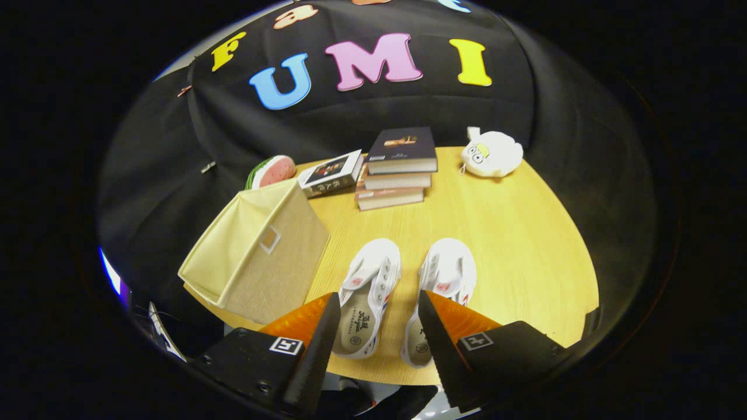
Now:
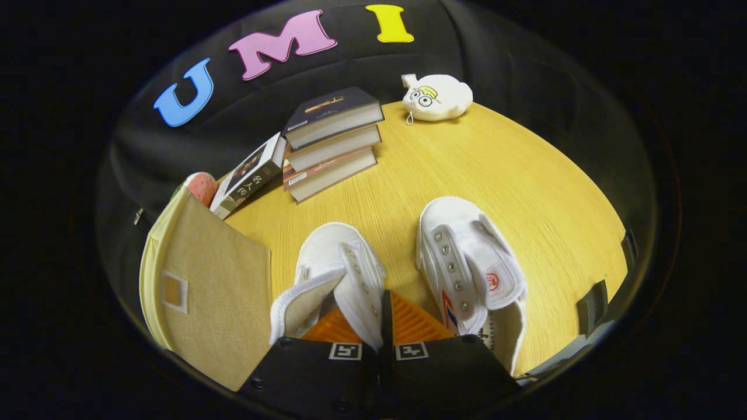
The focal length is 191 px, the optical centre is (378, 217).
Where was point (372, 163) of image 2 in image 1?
[420, 200]
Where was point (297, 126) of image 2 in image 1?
[377, 159]
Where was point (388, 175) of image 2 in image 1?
[428, 212]
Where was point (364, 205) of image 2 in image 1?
[403, 227]
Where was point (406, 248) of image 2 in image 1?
[417, 265]
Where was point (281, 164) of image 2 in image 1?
[356, 179]
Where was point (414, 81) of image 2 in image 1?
[475, 136]
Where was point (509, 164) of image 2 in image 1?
[518, 226]
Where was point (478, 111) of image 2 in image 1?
[523, 172]
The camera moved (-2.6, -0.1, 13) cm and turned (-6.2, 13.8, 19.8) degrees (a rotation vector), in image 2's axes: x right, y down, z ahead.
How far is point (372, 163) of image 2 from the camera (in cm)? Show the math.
Same point in image 1: (420, 200)
Lens distortion: too large to triangulate
Depth by eye ≈ 33.2 cm
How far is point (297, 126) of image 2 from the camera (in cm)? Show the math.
Same point in image 1: (377, 159)
Lens distortion: too large to triangulate
Depth by eye ≈ 25.2 cm
